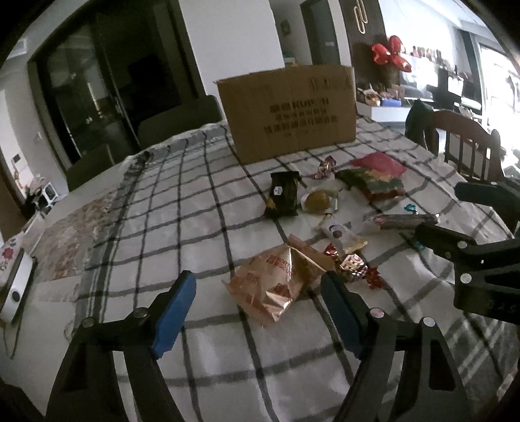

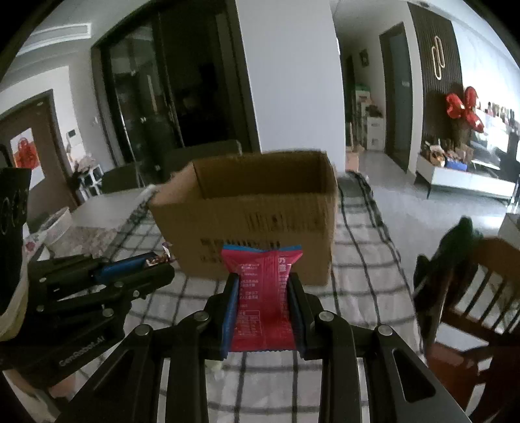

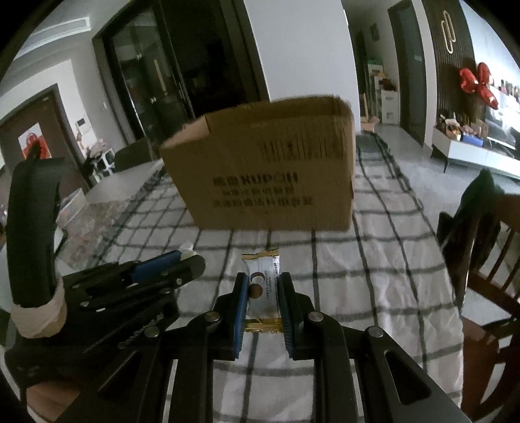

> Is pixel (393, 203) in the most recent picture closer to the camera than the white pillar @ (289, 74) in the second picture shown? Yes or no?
yes
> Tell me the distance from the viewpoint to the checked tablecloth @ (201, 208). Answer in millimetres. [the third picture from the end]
273 mm
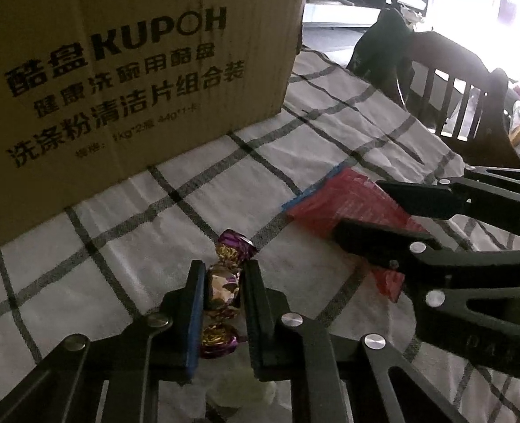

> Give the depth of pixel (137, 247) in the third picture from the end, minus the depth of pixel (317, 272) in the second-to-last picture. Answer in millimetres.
194 mm
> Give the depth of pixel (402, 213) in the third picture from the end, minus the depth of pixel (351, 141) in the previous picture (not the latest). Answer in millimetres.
1312 mm
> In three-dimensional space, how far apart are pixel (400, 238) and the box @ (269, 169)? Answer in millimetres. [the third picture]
188 mm
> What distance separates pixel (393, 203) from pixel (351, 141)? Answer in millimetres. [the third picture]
160 mm
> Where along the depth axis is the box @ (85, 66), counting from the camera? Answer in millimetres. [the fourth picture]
82 mm
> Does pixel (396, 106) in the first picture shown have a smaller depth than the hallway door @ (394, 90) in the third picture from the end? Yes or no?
yes
